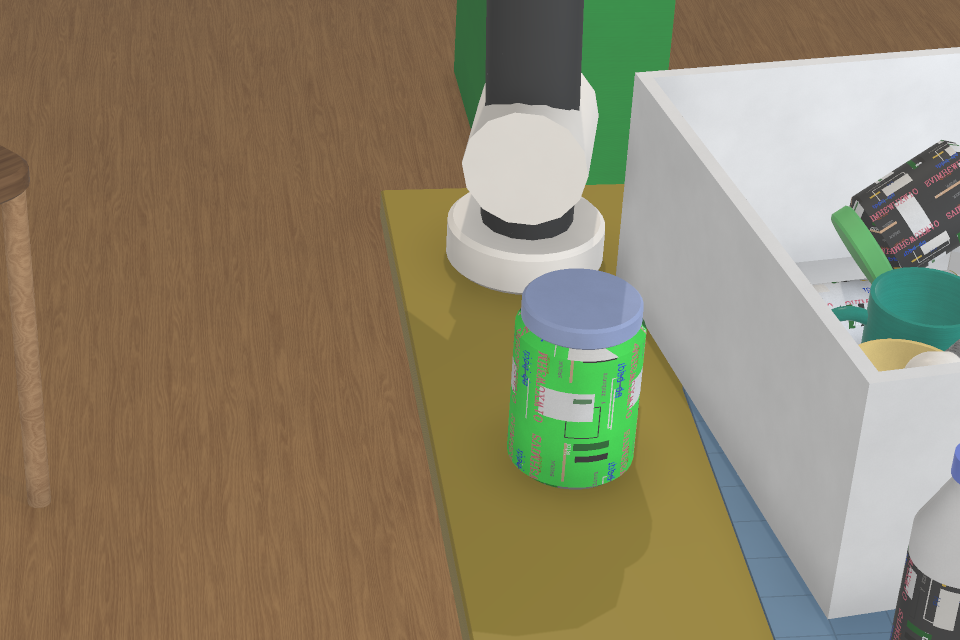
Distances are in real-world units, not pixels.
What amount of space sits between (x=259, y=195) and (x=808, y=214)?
68.14 inches

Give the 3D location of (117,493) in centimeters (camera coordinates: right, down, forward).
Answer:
(-44.5, 21.3, 254.0)

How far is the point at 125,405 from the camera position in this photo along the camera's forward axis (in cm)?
269.9

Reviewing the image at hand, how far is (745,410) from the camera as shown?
133.0cm

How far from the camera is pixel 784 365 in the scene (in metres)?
1.260

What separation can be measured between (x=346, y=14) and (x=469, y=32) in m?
0.465

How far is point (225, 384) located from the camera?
275.0cm

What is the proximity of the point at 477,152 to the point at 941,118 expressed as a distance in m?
0.354

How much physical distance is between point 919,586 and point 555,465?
27.8 centimetres

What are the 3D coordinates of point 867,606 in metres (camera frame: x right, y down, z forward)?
(0.232, 0.171, 1.239)

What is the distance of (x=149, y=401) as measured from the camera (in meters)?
2.709

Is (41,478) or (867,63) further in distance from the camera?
(41,478)

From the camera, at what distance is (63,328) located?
2.847 m

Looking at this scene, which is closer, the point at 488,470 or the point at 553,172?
the point at 488,470

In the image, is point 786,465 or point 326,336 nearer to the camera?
point 786,465

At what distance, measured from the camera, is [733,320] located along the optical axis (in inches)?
52.52

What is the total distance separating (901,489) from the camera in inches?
47.05
